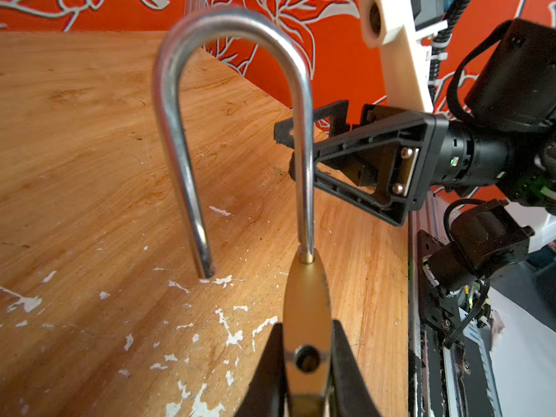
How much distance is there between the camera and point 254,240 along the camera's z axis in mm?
309

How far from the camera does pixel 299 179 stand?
0.274ft

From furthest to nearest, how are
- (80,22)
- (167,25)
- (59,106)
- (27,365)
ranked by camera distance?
(167,25) > (80,22) > (59,106) > (27,365)

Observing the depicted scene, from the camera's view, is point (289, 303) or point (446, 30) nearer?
point (289, 303)

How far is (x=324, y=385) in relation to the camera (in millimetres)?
60

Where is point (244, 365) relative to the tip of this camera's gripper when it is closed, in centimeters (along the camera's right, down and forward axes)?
(-4.0, 8.5, 12.7)

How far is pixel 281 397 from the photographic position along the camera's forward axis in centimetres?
6.3

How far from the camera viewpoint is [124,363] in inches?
7.86

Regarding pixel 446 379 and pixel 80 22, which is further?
pixel 80 22

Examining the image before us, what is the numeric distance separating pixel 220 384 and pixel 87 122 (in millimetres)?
341

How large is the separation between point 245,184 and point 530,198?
32.9 centimetres

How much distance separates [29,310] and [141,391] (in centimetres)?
10.3

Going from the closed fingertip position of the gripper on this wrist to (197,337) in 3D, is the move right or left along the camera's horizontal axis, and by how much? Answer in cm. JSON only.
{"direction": "left", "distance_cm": 8.1}

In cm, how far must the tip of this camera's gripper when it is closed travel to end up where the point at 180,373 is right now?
16.1

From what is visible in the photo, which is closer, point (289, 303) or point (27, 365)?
point (289, 303)

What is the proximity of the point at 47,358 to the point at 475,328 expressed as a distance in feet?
1.68

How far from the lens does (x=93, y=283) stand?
22.6 cm

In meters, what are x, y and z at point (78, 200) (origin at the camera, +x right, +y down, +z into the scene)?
(-0.203, -0.009, 0.266)

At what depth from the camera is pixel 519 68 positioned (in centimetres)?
14.2

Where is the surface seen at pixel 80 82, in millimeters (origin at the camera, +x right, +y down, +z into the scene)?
(-288, -174, 375)

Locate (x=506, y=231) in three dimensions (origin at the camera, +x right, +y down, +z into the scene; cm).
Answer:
(29.9, 2.8, 27.3)

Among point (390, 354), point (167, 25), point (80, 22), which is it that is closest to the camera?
point (390, 354)

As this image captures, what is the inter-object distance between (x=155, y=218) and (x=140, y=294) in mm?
82

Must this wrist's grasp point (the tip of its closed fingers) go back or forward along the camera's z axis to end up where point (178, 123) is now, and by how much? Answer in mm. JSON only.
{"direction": "back", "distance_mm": 35}

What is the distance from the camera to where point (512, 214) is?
0.28m

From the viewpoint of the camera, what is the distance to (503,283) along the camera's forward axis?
454mm

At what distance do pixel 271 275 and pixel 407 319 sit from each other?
203 mm
